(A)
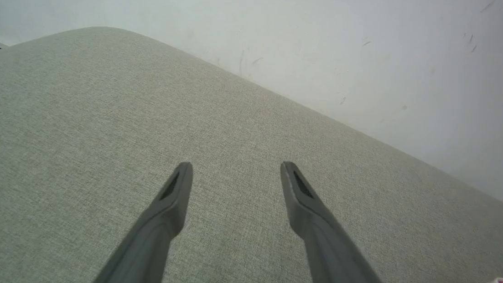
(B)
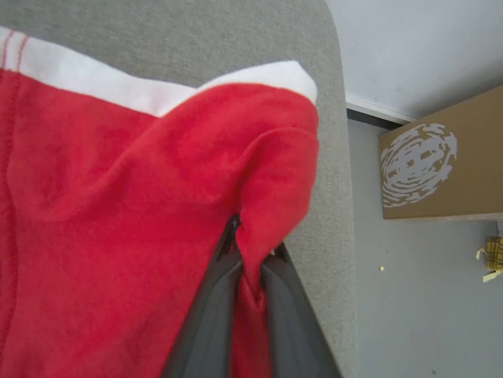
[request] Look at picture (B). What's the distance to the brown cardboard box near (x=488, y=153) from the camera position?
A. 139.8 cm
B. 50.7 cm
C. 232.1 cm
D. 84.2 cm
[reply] B
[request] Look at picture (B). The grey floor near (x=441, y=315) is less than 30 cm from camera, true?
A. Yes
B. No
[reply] B
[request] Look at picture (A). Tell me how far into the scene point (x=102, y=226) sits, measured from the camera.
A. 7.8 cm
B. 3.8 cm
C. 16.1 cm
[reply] C
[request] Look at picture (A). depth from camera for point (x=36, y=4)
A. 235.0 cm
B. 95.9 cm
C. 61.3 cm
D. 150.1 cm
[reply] C
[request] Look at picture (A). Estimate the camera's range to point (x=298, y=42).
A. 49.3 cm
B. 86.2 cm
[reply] A
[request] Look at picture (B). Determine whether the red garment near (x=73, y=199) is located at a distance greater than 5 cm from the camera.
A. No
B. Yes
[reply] B
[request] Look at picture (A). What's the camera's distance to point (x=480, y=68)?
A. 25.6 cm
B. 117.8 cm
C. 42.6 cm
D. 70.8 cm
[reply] C
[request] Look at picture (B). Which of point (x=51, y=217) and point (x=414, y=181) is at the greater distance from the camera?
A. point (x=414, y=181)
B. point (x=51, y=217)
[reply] A
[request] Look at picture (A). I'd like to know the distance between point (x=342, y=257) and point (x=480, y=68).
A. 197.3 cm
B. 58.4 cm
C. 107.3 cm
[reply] B
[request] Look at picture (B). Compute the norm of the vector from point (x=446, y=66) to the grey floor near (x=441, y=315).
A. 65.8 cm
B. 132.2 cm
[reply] A
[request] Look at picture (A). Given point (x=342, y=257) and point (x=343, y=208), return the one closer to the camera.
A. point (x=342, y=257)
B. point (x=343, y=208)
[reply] A
